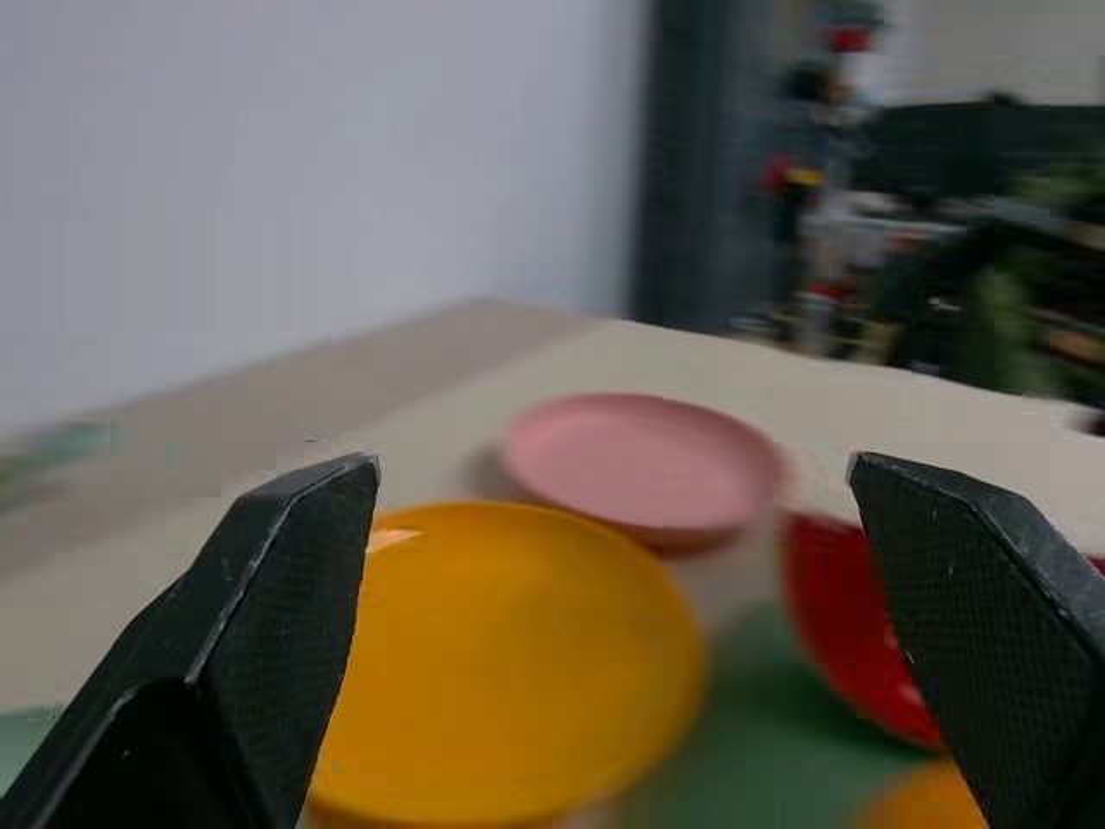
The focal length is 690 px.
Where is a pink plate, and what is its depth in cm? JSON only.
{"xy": [644, 468], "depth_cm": 46.9}
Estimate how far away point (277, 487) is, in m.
0.079
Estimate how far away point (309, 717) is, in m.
0.074
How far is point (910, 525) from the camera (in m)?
0.086
